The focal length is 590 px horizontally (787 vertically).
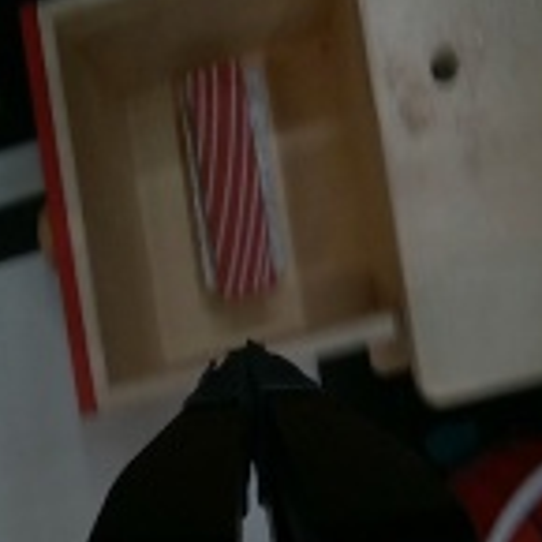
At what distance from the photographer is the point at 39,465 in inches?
12.20

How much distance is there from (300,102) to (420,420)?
140mm

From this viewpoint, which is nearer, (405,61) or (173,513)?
(173,513)

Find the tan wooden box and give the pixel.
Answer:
(540, 95)

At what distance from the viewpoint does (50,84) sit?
244 millimetres

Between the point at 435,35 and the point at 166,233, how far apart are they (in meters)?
0.16

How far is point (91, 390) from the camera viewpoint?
234 mm

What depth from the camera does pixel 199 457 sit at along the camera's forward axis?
9.1 centimetres

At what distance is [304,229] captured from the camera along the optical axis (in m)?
0.31

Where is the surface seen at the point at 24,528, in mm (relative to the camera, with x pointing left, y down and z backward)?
(135, 106, -305)

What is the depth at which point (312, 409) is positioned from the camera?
107 mm

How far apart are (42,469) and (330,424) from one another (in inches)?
10.10

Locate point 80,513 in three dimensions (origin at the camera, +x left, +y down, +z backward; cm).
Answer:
(10.3, 9.9, -30.6)

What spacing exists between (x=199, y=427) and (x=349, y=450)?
0.03m

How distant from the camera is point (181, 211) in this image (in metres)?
0.32

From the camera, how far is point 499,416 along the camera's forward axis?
303 mm

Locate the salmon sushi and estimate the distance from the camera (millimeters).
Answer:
(226, 177), 304 millimeters

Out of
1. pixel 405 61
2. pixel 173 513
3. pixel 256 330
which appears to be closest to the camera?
pixel 173 513
